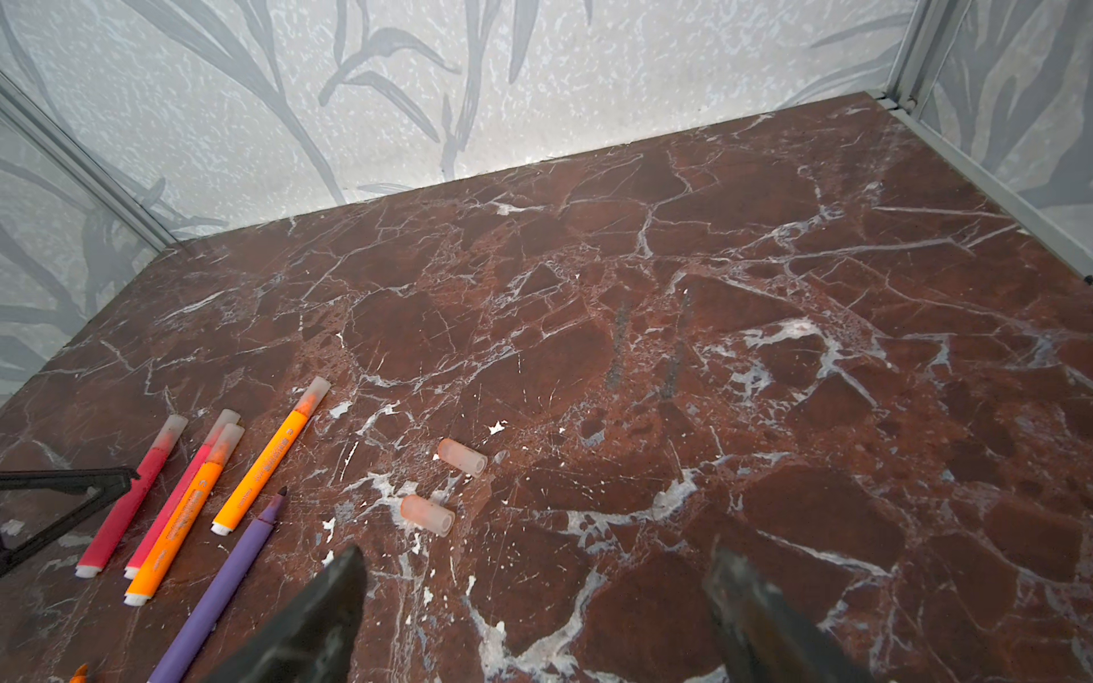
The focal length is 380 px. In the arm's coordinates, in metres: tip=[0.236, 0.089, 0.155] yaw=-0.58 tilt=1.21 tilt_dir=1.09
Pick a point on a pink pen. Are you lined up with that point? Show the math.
Pink pen: at (111, 530)
Where the gripper would land if lowered vertically: (603, 641)
Offset right in the image ~ -0.395 m
Offset up in the image ~ 0.084 m
Image right, in the arm's axes = (cos(yaw), sin(yaw)) = (cos(-0.58), sin(-0.58)) = (0.836, -0.548)
Image up, in the arm's axes = (-sin(yaw), cos(yaw)) = (0.548, 0.836)
Move = offset right * image right + offset up * image up = -0.395 * (0.836, -0.548) + 0.084 * (0.548, 0.836) = (-0.284, 0.287) m
New position = tip + move = (0.236, 0.089) + (-0.284, 0.287) = (-0.048, 0.376) m
Length of the move = sqrt((-0.284)**2 + 0.287**2) = 0.404 m
Lined up (within 0.02 m)? 0.404 >= 0.02, so no
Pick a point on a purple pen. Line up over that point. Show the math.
Purple pen: at (180, 655)
Where the gripper would land if lowered vertically: (603, 641)
Offset right in the image ~ -0.266 m
Offset up in the image ~ 0.001 m
Image right, in the arm's axes = (cos(yaw), sin(yaw)) = (cos(-0.58), sin(-0.58)) = (0.836, -0.548)
Image up, in the arm's axes = (-sin(yaw), cos(yaw)) = (0.548, 0.836)
Move = offset right * image right + offset up * image up = -0.266 * (0.836, -0.548) + 0.001 * (0.548, 0.836) = (-0.222, 0.147) m
New position = tip + move = (0.236, 0.089) + (-0.222, 0.147) = (0.014, 0.236) m
Length of the move = sqrt((-0.222)**2 + 0.147**2) = 0.266 m
Lined up before the move (within 0.02 m)? 0.266 >= 0.02, so no
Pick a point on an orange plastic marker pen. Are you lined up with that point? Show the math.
Orange plastic marker pen: at (229, 515)
Where the gripper would land if lowered vertically: (603, 641)
Offset right in the image ~ -0.276 m
Offset up in the image ~ 0.083 m
Image right, in the arm's axes = (cos(yaw), sin(yaw)) = (cos(-0.58), sin(-0.58)) = (0.836, -0.548)
Image up, in the arm's axes = (-sin(yaw), cos(yaw)) = (0.548, 0.836)
Move = offset right * image right + offset up * image up = -0.276 * (0.836, -0.548) + 0.083 * (0.548, 0.836) = (-0.185, 0.221) m
New position = tip + move = (0.236, 0.089) + (-0.185, 0.221) = (0.051, 0.310) m
Length of the move = sqrt((-0.185)**2 + 0.221**2) = 0.288 m
Lined up (within 0.02 m)? 0.288 >= 0.02, so no
